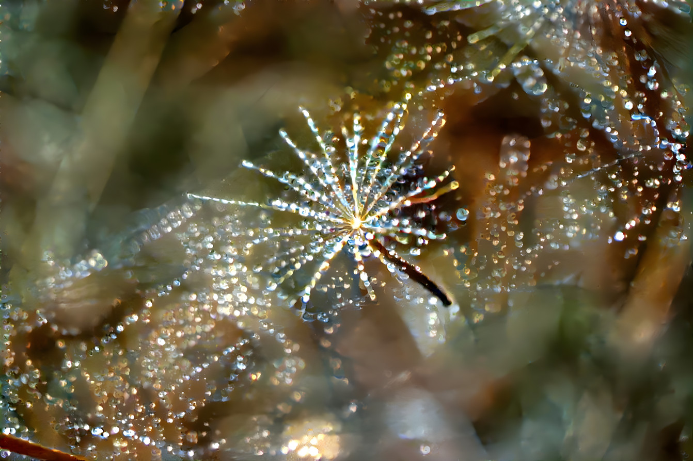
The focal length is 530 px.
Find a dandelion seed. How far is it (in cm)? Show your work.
Position in the image: (348, 208)
Edge pixels: (261, 268), (443, 123)
Span in the image = sqrt((443 - 261)^2 + (268 - 123)^2) = 233 px
Real span ≈ 1.1 cm
Distance from the camera = focal length * real span / span in the image = 530 * 1.1 / 233 = 2.5 cm
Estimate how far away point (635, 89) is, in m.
0.03
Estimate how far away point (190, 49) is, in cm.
2.6
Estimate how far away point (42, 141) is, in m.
0.03
